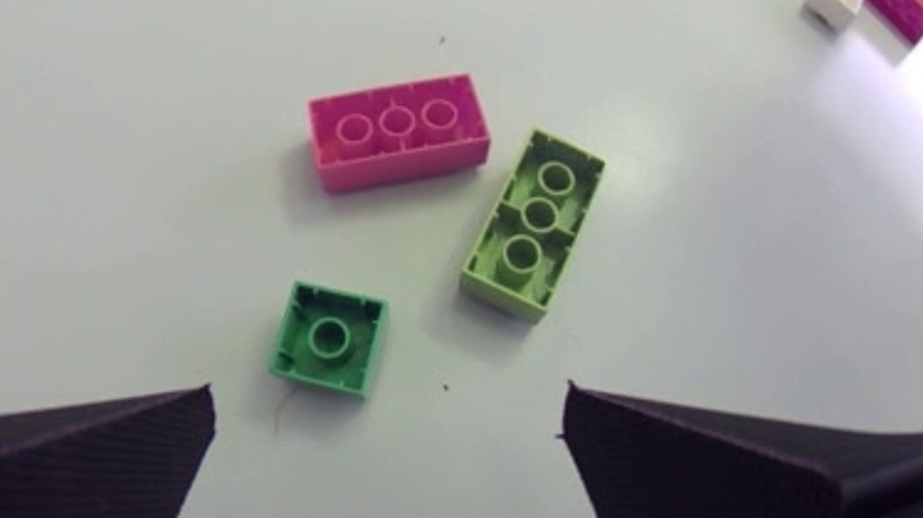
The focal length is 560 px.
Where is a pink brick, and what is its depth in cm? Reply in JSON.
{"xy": [396, 134], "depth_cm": 20.0}
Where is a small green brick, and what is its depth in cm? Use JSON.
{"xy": [336, 321], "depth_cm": 17.7}
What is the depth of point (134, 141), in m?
0.234
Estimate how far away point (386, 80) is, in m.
0.236
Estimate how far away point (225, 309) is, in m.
0.204
